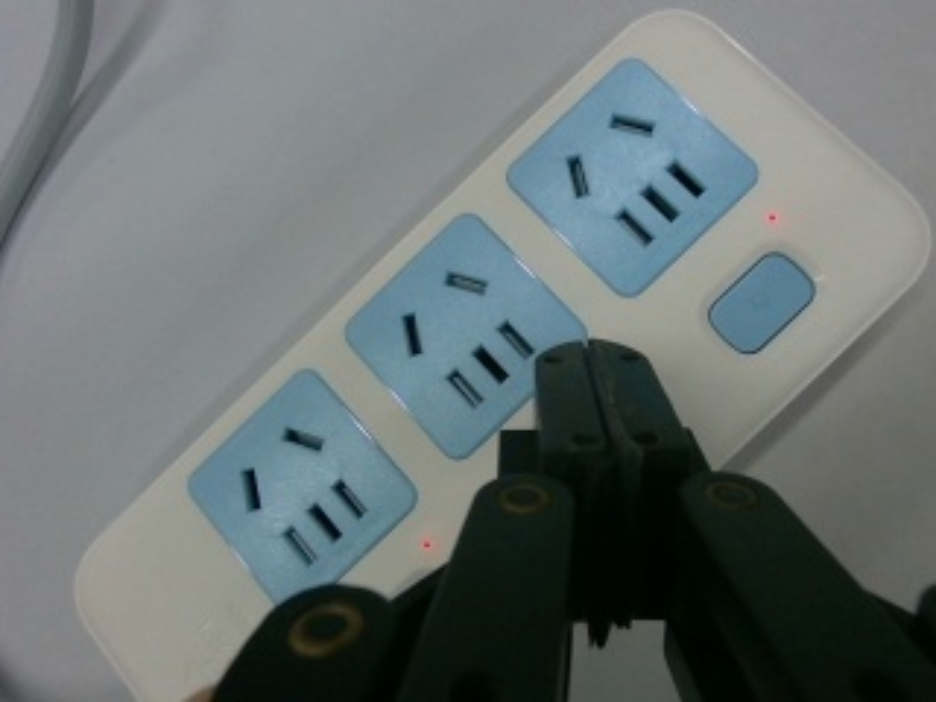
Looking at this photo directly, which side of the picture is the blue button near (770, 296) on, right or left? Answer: Right.
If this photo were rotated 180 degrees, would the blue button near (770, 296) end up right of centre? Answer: No.
